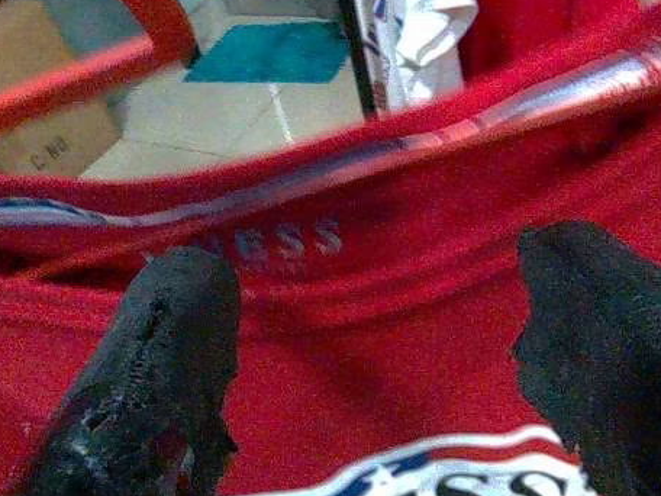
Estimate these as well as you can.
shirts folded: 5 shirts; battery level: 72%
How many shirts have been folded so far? 5 shirts have been folded so far.
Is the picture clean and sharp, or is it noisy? It is noisy and rather soft, with visible grain over the whole picture.
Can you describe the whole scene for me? A red garment with pale lettering inside its neck and a white printed design on its front fills most of the view, with a dark, worn gripper finger on each side. Behind it are a pale tiled floor, a teal patch, a cardboard box and some white fabric.
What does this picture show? A close view of a red garment with printed lettering, with two dark, worn gripper fingers in front of it.
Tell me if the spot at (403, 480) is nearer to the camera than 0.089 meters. no
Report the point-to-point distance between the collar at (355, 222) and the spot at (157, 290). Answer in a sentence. The collar at (355, 222) and the spot at (157, 290) are 0.060 meters apart.
